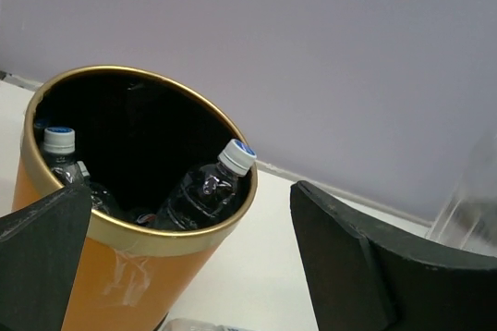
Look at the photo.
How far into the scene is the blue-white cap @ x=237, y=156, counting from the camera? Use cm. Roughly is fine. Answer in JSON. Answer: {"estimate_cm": 33}
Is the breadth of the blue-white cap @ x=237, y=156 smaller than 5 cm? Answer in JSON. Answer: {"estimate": true}
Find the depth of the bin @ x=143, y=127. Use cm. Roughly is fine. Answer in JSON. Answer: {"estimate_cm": 46}
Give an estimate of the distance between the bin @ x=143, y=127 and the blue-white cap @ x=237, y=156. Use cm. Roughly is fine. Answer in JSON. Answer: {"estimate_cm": 17}
